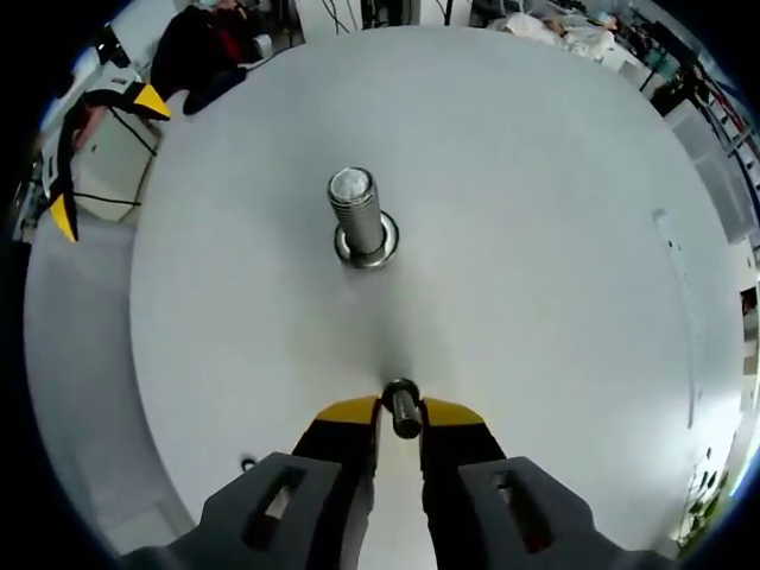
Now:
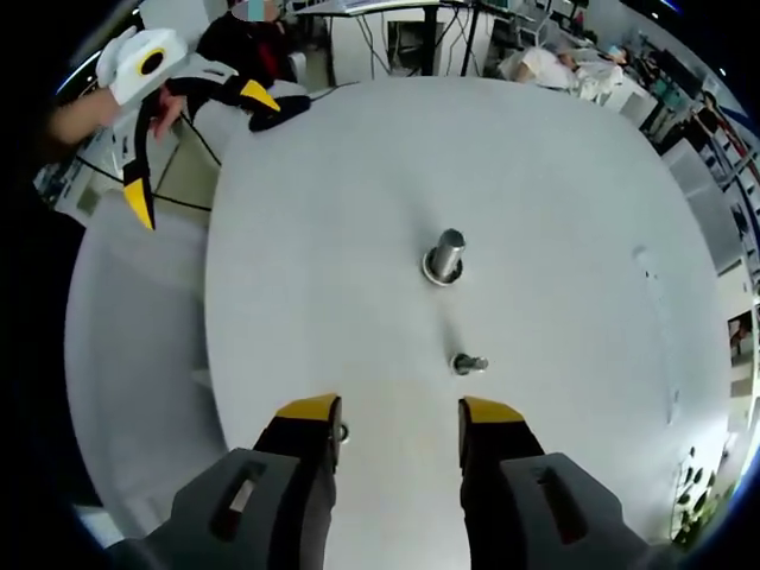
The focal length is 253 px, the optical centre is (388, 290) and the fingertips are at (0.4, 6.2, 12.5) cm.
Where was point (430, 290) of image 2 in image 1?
[357, 274]
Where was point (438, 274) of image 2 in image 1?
[361, 254]
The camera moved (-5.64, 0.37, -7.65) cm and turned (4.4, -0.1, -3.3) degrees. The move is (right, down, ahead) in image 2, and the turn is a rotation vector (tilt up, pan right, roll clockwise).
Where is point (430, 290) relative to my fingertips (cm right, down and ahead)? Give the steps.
Same point in image 1: (357, 274)
Lens distortion: small
Corrected for the turn = (357, 274) rotated by (-4.4, 0.1, 3.3) degrees = (358, 292)
Disparity in x = 358 - 430 = -72 px
Pixels from centre = 358 - 388 = -30 px
Depth = (focal length * move right - pixels from centre * move ahead) / disparity = (253 * (-5.64) - (-30) * (-7.65)) / (-72) = (-1426.92 - 229.5) / (-72) = -1656.42 / (-72) = 23.0 cm
Right of the camera = (x - centre x) * depth / focal length = (430 - 388) * 23.0 / 253 = 3.8 cm
Down from the camera = (y - centre y) * depth / focal length = (290 - 290) * 23.0 / 253 = 0.0 cm
Offset = (right, down, depth) - fingertips = (3.8, 0.0, 23.0) - (0.4, 6.2, 12.5) = (3.4, -6.2, 10.5) cm
Would closing now pinch that exact spot? no
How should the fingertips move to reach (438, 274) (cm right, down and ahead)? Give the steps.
Same point in image 1: (361, 254)
Lens distortion: small
Corrected for the turn = (361, 254) rotated by (-4.4, 0.1, 3.3) degrees = (363, 272)
Disparity in x = 363 - 438 = -75 px
Pixels from centre = 363 - 388 = -25 px
Depth = (focal length * move right - pixels from centre * move ahead) / disparity = (253 * (-5.64) - (-25) * (-7.65)) / (-75) = (-1426.92 - 191.25) / (-75) = -1618.17 / (-75) = 21.6 cm
Right of the camera = (x - centre x) * depth / focal length = (438 - 388) * 21.6 / 253 = 4.3 cm
Down from the camera = (y - centre y) * depth / focal length = (274 - 290) * 21.6 / 253 = -1.4 cm
Offset = (right, down, depth) - fingertips = (4.3, -1.4, 21.6) - (0.4, 6.2, 12.5) = (3.9, -7.6, 9.1) cm
Would closing now pinch that exact spot? no
